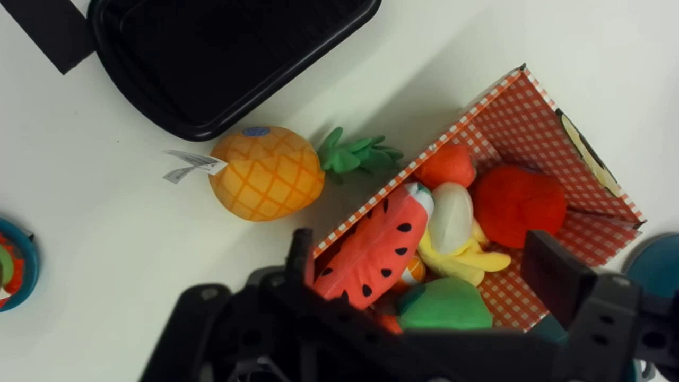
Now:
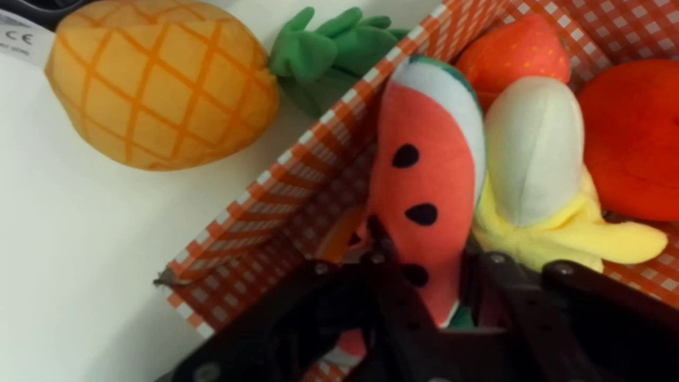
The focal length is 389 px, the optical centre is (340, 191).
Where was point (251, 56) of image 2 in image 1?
[316, 167]
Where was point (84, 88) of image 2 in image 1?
[240, 189]
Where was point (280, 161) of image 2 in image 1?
[339, 229]
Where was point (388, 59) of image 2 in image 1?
[390, 184]
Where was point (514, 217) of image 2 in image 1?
[439, 250]
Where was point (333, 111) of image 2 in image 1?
[364, 206]
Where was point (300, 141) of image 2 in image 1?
[349, 220]
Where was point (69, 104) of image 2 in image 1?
[228, 194]
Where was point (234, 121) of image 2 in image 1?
[305, 198]
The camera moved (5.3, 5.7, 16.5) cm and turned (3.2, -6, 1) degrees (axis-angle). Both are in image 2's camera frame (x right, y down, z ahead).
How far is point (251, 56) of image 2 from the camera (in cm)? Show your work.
Same point in image 1: (316, 167)
Lens distortion: small
Without the rotation = (316, 167) rotated by (-3.2, 6, -1) degrees = (357, 189)
Disparity in y = 189 - 56 = 133 px
Pixels from centre = 189 - 191 = -2 px
Depth = (focal length × move down - pixels from centre × move ahead) / disparity = (389 × 5.7 - (-2) × 16.5) / 133 = (2217.3 - (-33)) / 133 = 2250.3 / 133 = 16.9 cm
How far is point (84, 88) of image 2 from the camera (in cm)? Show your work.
Same point in image 1: (240, 189)
Lens distortion: small
Without the rotation = (240, 189) rotated by (-3.2, 6, -1) degrees = (283, 212)
Disparity in x = 283 - 84 = 199 px
Pixels from centre = 283 - 340 = -57 px
Depth = (focal length × move right - pixels from centre × move ahead) / disparity = (389 × 5.3 - (-57) × 16.5) / 199 = (2061.7 - (-940.5)) / 199 = 3002.2 / 199 = 15.1 cm
